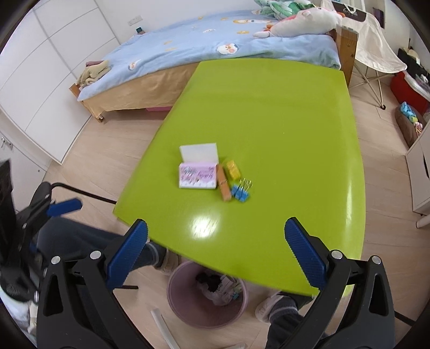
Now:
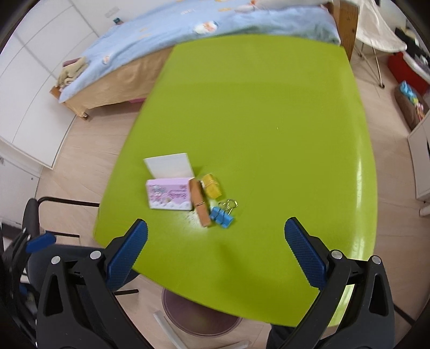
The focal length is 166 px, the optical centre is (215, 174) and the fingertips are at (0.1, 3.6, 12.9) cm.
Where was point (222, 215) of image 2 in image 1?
[240, 191]
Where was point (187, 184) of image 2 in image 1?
[214, 166]
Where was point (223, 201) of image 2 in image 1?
[242, 180]
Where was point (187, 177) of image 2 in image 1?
[214, 162]
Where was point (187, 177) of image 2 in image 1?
[214, 163]
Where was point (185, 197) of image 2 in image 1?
[212, 176]
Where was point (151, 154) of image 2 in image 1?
[184, 143]
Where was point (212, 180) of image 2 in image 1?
[234, 164]
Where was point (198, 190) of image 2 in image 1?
[223, 172]
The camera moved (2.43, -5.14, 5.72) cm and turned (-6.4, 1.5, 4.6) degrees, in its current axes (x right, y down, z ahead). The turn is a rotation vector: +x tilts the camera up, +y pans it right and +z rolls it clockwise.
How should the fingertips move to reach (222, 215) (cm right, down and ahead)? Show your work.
Match in image 1: (240, 191)
Lens distortion: small
Corrected for the turn = (240, 191) rotated by (6.4, -1.5, -4.6) degrees = (236, 171)
Parallax in y = 171 - 215 = -44 px
Pixels from centre = 171 - 174 = -3 px
Depth = (focal length * move down - pixels from centre * move ahead) / parallax = (166 * (-5.14) - (-3) * 5.72) / (-44) = (-853.24 - (-17.16)) / (-44) = -836.08 / (-44) = 19.0 cm
Right of the camera ~ 0.8 cm
Down from the camera ~ 4.9 cm
From the fingertips = (right, down, depth) - fingertips = (0.8, 4.9, 19.0) - (0.1, 3.6, 12.9) = (0.7, 1.3, 6.1) cm
If I closed now, would that point be between the fingertips? no
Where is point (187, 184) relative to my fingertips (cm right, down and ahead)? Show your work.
Match in image 1: (214, 166)
Lens distortion: small
Corrected for the turn = (214, 166) rotated by (6.4, -1.5, -4.6) degrees = (208, 148)
Parallax in y = 148 - 184 = -36 px
Pixels from centre = 148 - 174 = -26 px
Depth = (focal length * move down - pixels from centre * move ahead) / parallax = (166 * (-5.14) - (-26) * 5.72) / (-36) = (-853.24 - (-148.72)) / (-36) = -704.52 / (-36) = 19.6 cm
Right of the camera = (x - centre x) * depth / focal length = (187 - 215) * 19.6 / 166 = -3.3 cm
Down from the camera = (y - centre y) * depth / focal length = (184 - 174) * 19.6 / 166 = 1.2 cm
From the fingertips = (right, down, depth) - fingertips = (-3.3, 1.2, 19.6) - (0.1, 3.6, 12.9) = (-3.4, -2.4, 6.7) cm
If I closed now, would that point be between the fingertips? no
